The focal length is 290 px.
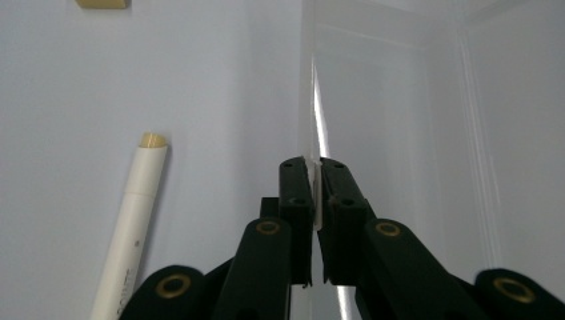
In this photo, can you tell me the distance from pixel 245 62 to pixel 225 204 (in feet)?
0.27

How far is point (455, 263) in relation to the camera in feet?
0.33

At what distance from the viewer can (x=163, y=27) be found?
161 mm

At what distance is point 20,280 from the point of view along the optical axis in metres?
0.12

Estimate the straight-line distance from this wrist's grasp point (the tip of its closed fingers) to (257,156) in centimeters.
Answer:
4.5

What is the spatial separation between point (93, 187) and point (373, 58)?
138 mm

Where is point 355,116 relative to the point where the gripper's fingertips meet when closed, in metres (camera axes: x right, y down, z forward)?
(0.019, -0.023, -0.003)

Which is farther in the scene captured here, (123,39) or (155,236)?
(123,39)

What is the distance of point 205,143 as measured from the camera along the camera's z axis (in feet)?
0.48

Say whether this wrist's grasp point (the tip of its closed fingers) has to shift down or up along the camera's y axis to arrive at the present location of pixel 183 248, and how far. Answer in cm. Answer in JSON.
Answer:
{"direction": "down", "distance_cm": 3.4}

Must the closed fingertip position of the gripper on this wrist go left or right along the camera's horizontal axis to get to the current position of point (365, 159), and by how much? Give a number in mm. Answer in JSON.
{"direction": "right", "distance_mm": 21}

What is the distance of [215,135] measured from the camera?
150 mm

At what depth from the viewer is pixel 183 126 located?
148mm

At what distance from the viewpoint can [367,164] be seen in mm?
104

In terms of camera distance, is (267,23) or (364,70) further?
(267,23)

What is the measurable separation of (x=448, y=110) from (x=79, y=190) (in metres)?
0.17

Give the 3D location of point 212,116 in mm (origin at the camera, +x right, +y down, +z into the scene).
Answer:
(-37, -23, 152)

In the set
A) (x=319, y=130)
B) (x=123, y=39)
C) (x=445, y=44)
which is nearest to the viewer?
(x=319, y=130)

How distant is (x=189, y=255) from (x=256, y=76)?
99 millimetres

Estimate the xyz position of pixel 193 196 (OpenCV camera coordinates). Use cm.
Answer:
(-4.3, 1.8, 14.0)

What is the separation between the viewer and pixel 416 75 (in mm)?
123

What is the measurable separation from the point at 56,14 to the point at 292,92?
132 mm

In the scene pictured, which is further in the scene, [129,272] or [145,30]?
[145,30]

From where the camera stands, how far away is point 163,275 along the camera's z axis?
61 mm

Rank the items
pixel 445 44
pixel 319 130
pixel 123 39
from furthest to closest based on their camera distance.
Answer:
pixel 123 39 → pixel 445 44 → pixel 319 130

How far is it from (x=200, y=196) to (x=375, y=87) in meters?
0.09

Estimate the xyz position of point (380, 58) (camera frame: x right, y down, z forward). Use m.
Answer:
(0.042, -0.043, 0.122)
